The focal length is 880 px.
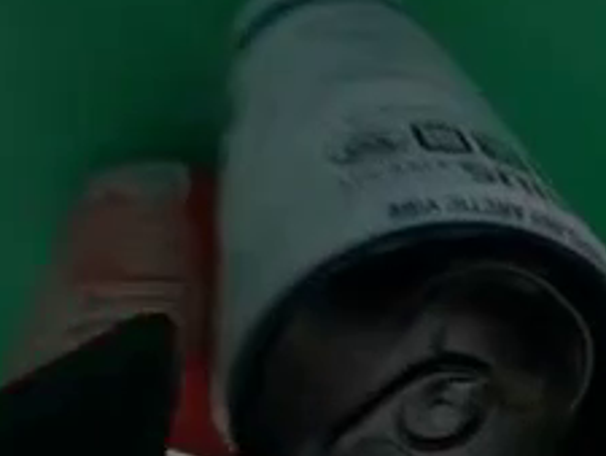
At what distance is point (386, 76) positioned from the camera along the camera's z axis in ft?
0.483

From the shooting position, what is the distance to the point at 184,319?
0.585ft

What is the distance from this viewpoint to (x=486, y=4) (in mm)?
239

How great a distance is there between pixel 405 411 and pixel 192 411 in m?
0.064

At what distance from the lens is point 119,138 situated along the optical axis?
249 mm

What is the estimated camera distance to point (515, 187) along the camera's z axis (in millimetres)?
109

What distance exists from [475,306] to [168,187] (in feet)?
0.470

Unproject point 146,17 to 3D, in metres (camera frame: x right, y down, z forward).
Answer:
(-0.042, -0.056, 0.234)

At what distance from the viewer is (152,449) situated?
3.83 inches

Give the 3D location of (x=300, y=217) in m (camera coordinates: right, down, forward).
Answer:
(0.000, -0.001, 0.114)

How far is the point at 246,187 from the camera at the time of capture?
137 millimetres

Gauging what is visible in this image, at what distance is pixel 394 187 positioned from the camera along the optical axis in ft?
0.355

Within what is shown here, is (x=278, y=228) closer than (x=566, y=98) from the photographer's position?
Yes

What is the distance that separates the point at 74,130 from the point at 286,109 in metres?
0.115

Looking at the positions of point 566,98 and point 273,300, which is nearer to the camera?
point 273,300

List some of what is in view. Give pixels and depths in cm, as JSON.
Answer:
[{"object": "upright white-grey can", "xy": [416, 287], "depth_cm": 10.2}, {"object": "red can", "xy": [117, 254], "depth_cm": 20.1}]

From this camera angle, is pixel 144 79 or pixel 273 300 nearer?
pixel 273 300

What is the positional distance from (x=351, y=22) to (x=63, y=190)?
0.110m
